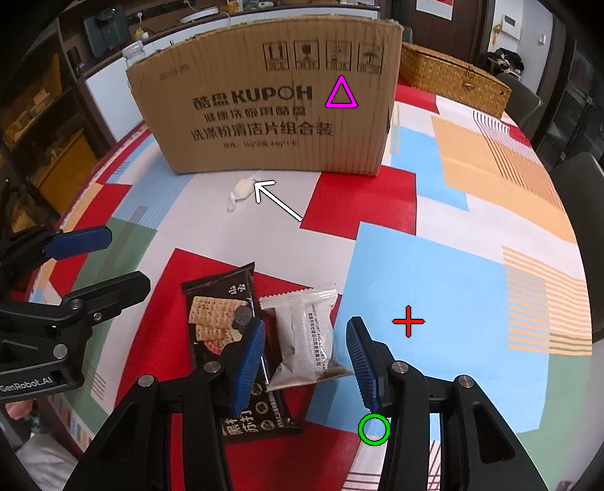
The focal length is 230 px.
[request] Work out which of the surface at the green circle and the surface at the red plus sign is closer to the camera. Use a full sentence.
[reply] Of the surface at the green circle and the surface at the red plus sign, the lower depth value goes to the surface at the green circle.
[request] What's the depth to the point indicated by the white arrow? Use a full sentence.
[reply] The camera sees the point indicated by the white arrow at a depth of 21.5 centimetres.
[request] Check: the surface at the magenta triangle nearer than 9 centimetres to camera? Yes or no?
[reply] No
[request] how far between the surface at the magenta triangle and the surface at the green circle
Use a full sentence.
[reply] The straight-line distance between the surface at the magenta triangle and the surface at the green circle is 23.3 centimetres.
